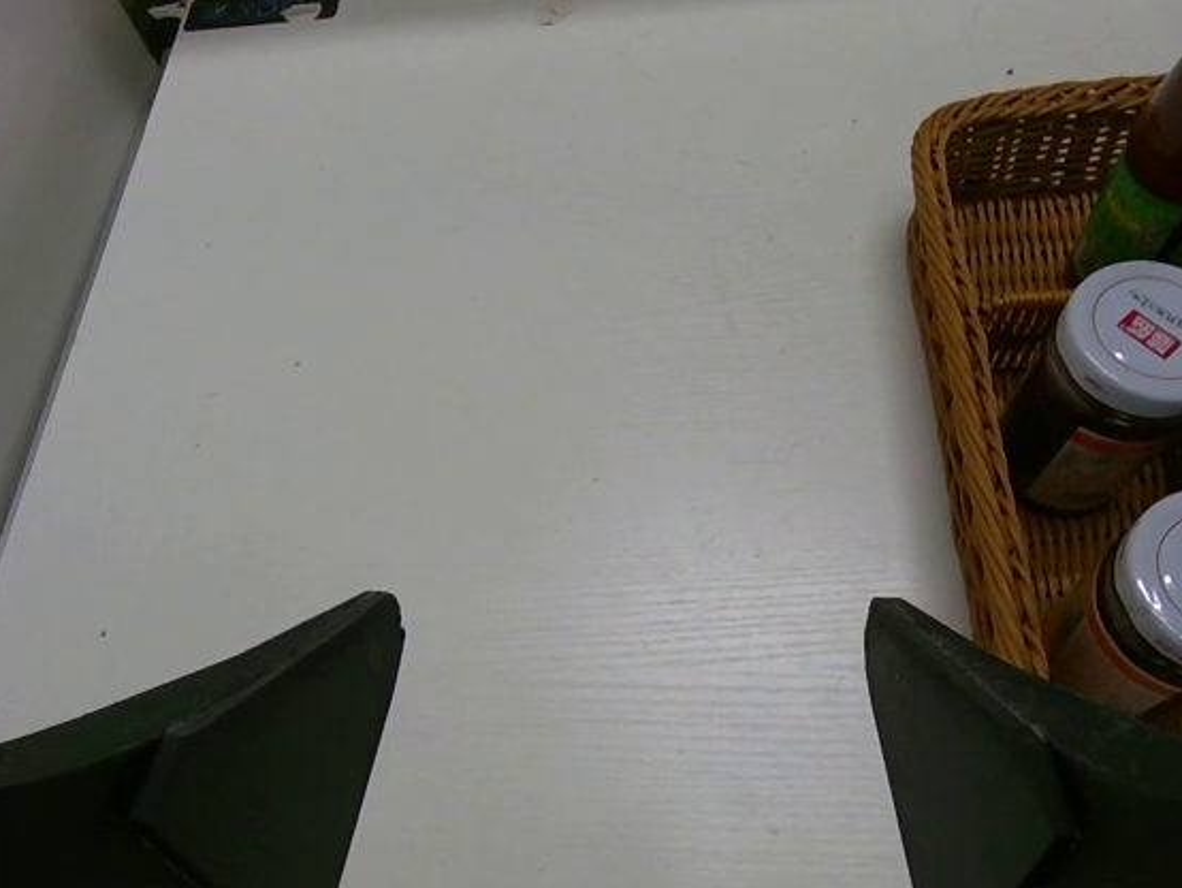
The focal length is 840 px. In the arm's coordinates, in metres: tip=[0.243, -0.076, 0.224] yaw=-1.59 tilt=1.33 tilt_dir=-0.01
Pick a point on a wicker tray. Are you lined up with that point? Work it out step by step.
Wicker tray: at (1008, 165)
Spot straight below the gripper: (671, 790)
Error right in the picture ≈ 0.176 m
Error up in the picture ≈ 0.300 m
Picture right, in the arm's axes = (cos(yaw), sin(yaw)) = (cos(-1.59), sin(-1.59)) = (-0.019, -1.000)
Picture up, in the arm's axes = (-sin(yaw), cos(yaw)) = (1.000, -0.019)
Move = error right × picture right + error up × picture up = 0.176 × (-0.019, -1.000) + 0.300 × (1.000, -0.019) = (0.297, -0.182) m
Goal = tip + move = (0.243, -0.076) + (0.297, -0.182) = (0.540, -0.258) m
Distance to move = √(0.297² + (-0.182)²) = 0.348 m
Lined up (within 0.02 m)? 0.348 ≥ 0.02, so no
